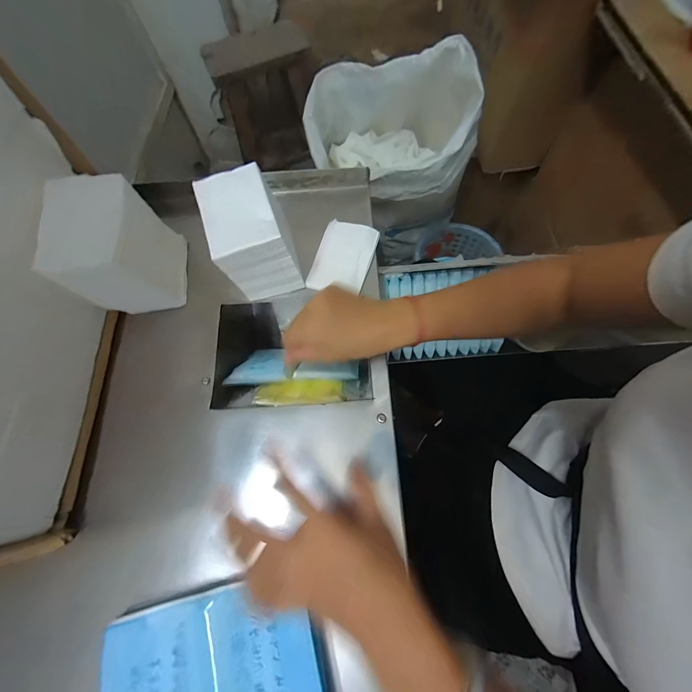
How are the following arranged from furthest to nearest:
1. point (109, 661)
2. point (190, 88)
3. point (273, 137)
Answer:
point (273, 137) > point (190, 88) > point (109, 661)

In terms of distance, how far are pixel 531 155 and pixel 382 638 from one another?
4.458 ft

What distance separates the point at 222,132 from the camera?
135.3cm

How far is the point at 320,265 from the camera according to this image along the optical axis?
37.0 centimetres

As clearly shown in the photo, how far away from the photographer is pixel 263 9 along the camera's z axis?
1078 millimetres

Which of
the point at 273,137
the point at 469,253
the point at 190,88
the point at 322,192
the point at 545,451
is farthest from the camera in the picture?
the point at 273,137

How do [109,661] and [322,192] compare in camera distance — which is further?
[322,192]

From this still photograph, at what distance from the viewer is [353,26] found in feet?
3.761

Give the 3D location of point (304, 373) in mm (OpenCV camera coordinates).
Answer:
(-48, 32, 353)

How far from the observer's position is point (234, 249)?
279mm

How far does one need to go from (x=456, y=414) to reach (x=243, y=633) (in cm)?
54.0

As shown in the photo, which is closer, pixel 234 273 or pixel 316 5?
pixel 234 273

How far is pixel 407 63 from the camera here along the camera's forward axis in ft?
2.116

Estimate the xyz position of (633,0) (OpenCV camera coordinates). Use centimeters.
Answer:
(47.2, -56.8, 49.5)

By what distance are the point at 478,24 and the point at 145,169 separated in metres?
1.350

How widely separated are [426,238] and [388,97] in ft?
1.235

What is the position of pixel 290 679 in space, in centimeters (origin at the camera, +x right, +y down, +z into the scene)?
(-4.2, 25.2, 22.8)

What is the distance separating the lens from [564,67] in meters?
0.760

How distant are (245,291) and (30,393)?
240 millimetres

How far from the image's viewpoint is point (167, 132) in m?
1.278

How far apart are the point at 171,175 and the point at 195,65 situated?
44.2cm

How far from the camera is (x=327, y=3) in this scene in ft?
3.555

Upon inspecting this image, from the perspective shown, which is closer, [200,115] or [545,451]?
[545,451]
